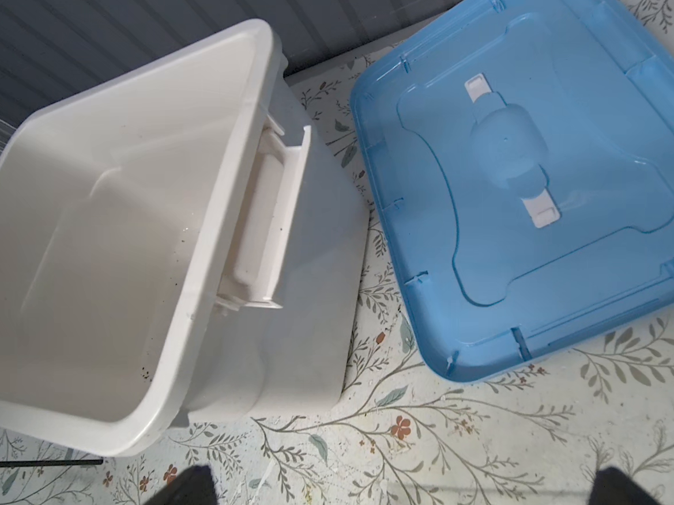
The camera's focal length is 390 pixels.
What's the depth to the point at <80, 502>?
45.0 centimetres.
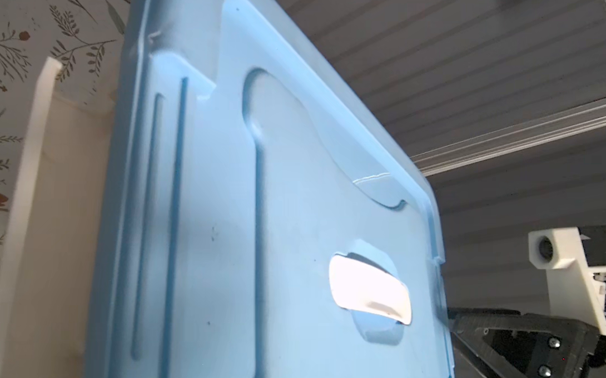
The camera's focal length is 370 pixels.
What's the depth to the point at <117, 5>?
33.6 centimetres.
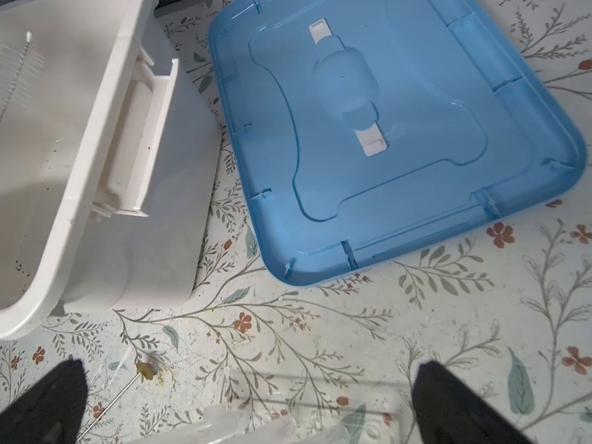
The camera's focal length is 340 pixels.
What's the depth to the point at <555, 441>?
23.5 centimetres.
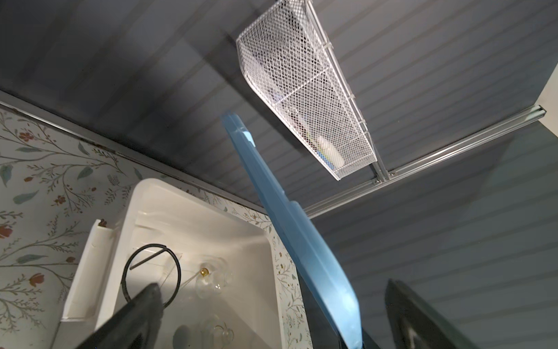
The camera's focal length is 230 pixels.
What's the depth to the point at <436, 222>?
78.9 centimetres.
